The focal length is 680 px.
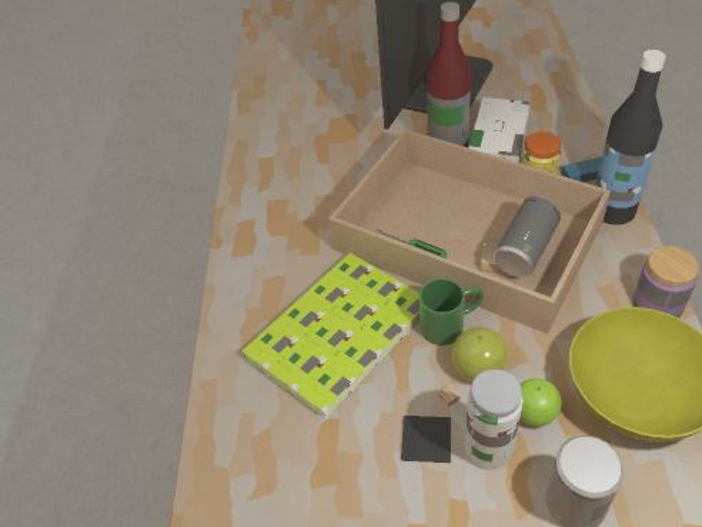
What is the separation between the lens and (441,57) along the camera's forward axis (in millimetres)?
1130

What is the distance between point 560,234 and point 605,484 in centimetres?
49.5

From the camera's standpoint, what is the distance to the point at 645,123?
3.269 feet

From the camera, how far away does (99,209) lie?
2.498 metres

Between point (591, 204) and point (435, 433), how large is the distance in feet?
1.577

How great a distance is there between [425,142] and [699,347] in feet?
1.879

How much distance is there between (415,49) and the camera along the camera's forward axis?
49.05 inches

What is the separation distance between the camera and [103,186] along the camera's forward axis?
2581 mm

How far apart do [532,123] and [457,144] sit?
23.3 cm

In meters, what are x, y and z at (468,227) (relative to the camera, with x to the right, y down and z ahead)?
(0.204, -0.062, 1.168)

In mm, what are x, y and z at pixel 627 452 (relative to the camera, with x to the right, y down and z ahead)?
(361, 245, 880)

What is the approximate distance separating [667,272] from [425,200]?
1.423 ft

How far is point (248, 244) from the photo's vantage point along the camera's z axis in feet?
3.915

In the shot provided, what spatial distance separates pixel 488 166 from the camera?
1190 mm

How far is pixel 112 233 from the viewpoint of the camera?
2408mm

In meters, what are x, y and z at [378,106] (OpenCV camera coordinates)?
(0.060, -0.329, 1.427)

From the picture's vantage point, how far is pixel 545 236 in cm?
104.0
